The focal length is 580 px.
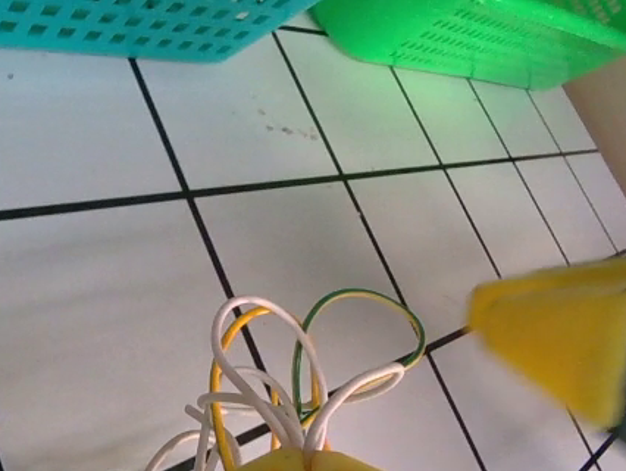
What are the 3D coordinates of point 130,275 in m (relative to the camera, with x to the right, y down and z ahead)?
(-0.067, 0.015, 0.210)

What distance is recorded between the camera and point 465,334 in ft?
1.05

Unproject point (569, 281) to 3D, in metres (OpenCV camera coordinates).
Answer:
(0.080, 0.015, 0.183)

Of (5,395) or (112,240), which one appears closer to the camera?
(5,395)

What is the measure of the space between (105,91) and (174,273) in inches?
3.28

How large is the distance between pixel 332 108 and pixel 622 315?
234 millimetres

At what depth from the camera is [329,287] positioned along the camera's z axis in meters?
0.27

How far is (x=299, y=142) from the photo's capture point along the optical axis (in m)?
0.30

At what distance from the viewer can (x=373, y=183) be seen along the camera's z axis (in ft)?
1.08

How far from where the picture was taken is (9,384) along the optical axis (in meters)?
0.17

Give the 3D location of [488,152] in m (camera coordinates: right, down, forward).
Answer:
(0.129, -0.061, 0.438)

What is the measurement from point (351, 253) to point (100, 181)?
4.98 inches

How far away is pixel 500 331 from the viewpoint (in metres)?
0.15

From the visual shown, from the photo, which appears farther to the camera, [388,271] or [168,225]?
[388,271]

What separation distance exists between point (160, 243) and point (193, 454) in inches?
3.15

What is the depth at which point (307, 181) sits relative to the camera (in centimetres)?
29.6

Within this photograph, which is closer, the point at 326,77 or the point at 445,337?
the point at 445,337

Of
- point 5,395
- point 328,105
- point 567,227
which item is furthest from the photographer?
point 567,227

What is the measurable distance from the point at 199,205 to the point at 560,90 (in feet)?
1.59

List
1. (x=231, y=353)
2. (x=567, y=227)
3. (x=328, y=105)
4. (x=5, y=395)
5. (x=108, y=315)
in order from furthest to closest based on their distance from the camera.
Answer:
(x=567, y=227)
(x=328, y=105)
(x=231, y=353)
(x=108, y=315)
(x=5, y=395)

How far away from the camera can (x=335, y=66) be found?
360 millimetres

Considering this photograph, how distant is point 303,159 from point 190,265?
9.9 cm

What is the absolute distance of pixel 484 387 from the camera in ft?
1.01
